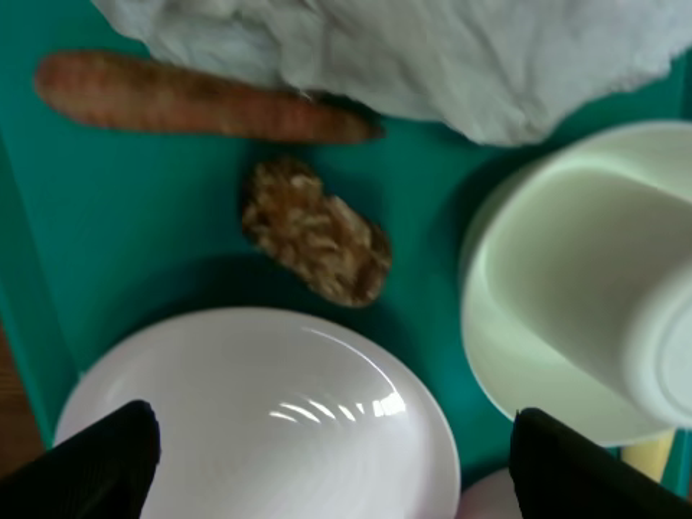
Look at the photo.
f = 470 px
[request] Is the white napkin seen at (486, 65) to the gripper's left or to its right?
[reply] Right
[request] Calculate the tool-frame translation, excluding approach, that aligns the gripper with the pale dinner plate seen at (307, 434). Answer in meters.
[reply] Left: 0.013 meters, down: 0.103 meters
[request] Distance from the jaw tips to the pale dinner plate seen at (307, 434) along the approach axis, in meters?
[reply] 0.095 meters
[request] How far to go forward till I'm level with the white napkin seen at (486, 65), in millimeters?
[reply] 83 millimeters
